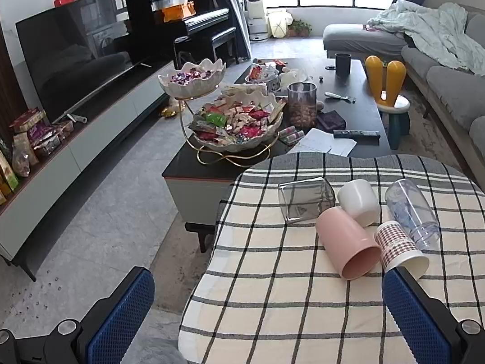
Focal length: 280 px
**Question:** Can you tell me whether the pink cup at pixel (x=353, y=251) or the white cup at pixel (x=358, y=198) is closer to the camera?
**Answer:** The pink cup

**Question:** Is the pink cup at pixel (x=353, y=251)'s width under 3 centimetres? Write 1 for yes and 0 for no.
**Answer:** 0

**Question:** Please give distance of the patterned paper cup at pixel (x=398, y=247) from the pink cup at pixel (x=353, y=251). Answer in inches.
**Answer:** 3.0 inches

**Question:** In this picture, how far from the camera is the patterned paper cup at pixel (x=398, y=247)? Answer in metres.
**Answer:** 0.376 metres

